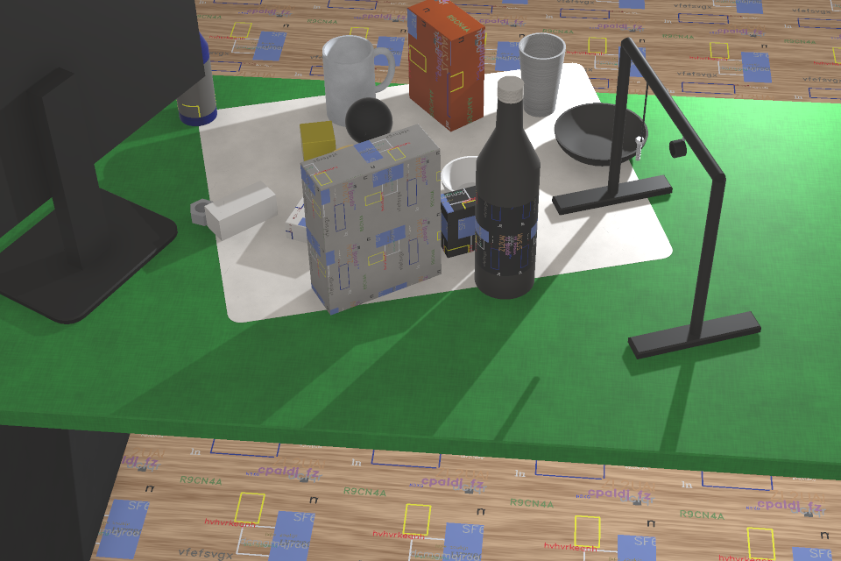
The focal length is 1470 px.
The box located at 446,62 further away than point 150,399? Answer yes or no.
yes
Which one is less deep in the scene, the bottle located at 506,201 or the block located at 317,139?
the bottle
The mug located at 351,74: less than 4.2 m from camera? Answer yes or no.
yes
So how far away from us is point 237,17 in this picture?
approx. 3.7 m
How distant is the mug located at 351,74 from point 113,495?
approx. 1.0 m
